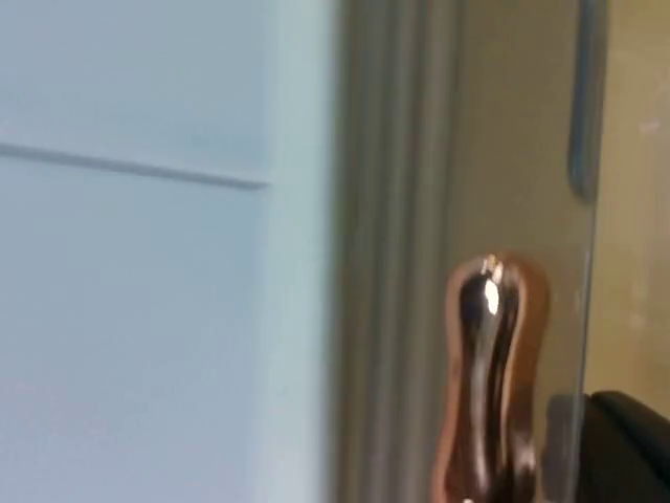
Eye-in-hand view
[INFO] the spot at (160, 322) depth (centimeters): 38.0
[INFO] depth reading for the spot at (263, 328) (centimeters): 41.5
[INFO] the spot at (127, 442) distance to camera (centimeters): 39.0
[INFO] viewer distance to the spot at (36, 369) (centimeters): 35.2
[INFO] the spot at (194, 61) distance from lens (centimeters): 35.2
